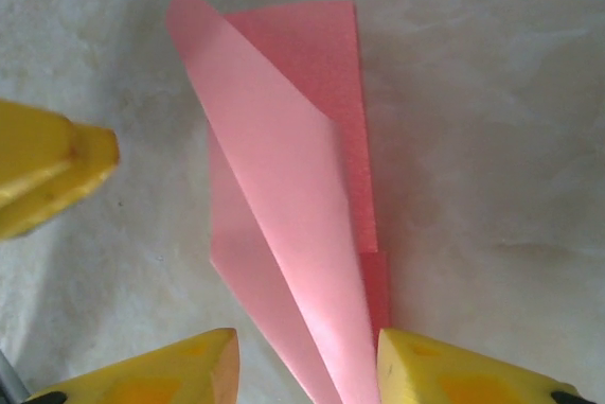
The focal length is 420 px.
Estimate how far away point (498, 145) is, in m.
0.13
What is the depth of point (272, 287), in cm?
19.1
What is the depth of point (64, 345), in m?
0.33
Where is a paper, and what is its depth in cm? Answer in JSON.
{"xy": [292, 213], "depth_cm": 15.1}
